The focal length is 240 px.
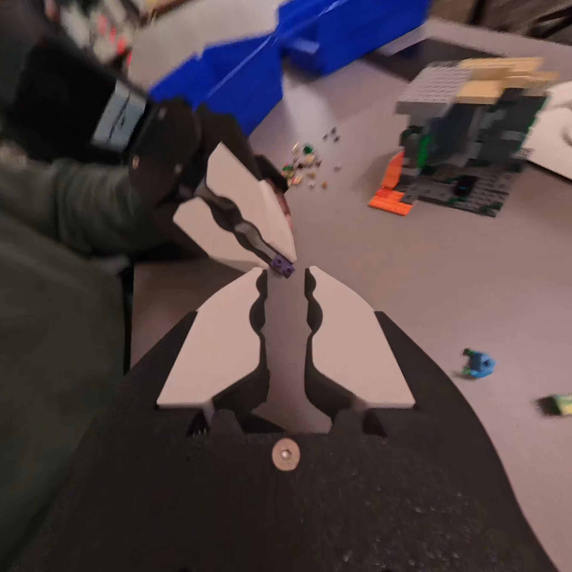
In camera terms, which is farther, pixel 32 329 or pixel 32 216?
pixel 32 216

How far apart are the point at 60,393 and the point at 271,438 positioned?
255 mm

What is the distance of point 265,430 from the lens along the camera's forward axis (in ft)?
0.65

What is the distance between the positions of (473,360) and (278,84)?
2.004 feet

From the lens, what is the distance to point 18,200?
285mm

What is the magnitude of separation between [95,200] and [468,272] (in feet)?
1.44

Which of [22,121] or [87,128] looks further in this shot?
[87,128]

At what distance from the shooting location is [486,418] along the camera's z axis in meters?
0.17

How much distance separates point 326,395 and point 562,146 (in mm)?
413

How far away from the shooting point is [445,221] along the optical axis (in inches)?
10.58

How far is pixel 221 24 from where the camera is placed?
0.84m

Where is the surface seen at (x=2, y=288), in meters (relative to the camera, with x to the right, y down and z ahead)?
(-0.251, 0.002, 0.213)

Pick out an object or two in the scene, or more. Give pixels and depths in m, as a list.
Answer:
- blue bin [278,62]: 0.488 m

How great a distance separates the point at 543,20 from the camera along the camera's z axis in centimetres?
157.5

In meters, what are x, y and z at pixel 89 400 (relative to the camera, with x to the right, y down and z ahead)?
(-0.181, 0.106, 0.222)

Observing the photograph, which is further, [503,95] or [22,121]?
[503,95]

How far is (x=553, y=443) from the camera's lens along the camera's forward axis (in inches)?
6.20

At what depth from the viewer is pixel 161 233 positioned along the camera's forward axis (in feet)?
1.09
